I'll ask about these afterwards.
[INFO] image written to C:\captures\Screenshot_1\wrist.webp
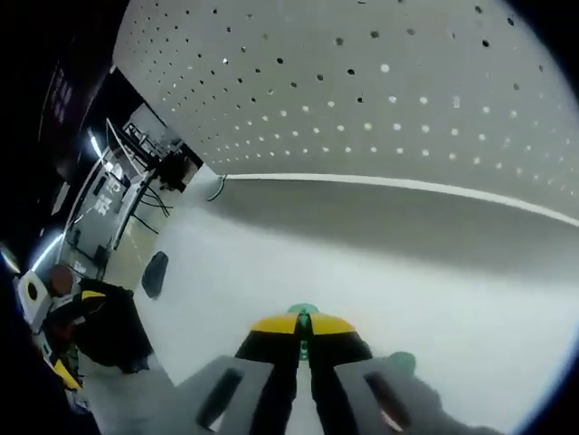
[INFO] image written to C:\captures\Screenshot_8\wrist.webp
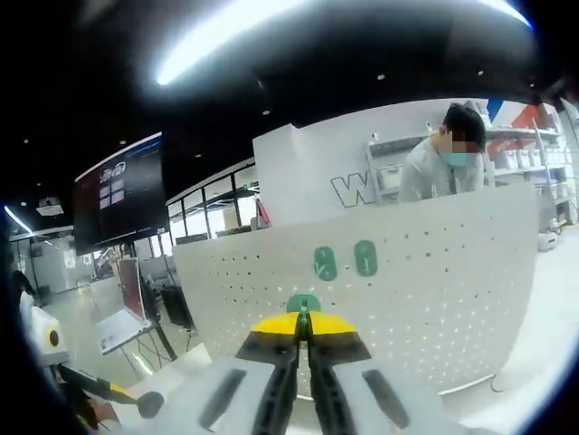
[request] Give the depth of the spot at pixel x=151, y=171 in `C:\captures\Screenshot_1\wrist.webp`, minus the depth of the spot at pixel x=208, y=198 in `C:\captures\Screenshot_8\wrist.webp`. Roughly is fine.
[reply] -161 inches
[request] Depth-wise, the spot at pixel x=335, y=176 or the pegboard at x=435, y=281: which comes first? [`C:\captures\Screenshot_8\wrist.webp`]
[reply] The pegboard at x=435, y=281
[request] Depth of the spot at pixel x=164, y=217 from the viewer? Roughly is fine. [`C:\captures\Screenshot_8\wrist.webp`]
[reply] Approx. 19 inches
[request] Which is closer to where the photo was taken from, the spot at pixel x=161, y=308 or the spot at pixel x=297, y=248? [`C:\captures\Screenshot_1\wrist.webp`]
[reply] The spot at pixel x=297, y=248
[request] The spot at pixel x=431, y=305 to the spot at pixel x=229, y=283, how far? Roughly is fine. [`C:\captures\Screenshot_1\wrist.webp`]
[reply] Approx. 9 inches
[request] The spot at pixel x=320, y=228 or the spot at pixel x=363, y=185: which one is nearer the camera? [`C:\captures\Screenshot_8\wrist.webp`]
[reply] The spot at pixel x=320, y=228
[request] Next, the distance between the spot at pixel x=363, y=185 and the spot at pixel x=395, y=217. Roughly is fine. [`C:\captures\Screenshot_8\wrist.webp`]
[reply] Approx. 100 inches
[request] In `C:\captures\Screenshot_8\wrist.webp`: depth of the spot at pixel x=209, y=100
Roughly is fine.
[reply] Approx. 73 inches
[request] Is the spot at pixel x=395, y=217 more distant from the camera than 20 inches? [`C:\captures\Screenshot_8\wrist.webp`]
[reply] Nope
